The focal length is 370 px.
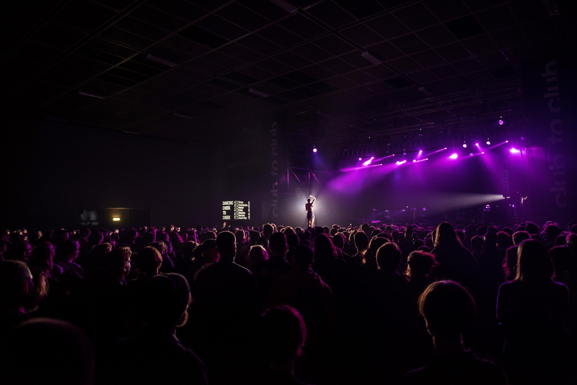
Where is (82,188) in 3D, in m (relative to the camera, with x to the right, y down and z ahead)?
(-8.72, -0.18, 15.57)

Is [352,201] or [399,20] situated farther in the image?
[352,201]

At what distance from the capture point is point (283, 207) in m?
13.5

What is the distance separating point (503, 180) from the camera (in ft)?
59.8

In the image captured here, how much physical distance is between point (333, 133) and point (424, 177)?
736cm

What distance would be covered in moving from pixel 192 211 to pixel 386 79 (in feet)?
42.1

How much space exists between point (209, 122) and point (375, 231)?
1001cm

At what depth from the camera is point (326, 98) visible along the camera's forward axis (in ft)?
40.1

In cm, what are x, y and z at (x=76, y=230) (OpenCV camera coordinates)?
(-685, 122, 1185)

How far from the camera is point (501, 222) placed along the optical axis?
1744 centimetres

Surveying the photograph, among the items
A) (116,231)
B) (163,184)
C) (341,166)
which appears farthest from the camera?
(341,166)

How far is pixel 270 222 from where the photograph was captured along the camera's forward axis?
1475cm

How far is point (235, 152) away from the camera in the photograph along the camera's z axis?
66.4 ft

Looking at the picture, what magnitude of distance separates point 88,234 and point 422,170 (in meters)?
18.2

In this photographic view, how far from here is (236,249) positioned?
584 centimetres

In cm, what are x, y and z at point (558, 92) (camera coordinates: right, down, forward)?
(633, -235, 861)

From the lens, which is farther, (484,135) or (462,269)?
(484,135)

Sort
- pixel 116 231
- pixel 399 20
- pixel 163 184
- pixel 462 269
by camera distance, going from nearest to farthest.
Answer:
pixel 462 269 → pixel 399 20 → pixel 116 231 → pixel 163 184

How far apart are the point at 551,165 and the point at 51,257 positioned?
991 cm

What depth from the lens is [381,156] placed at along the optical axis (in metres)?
20.0

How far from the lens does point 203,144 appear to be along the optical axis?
776 inches

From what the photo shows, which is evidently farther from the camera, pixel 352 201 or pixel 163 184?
pixel 352 201

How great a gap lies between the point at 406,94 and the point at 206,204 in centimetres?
1258
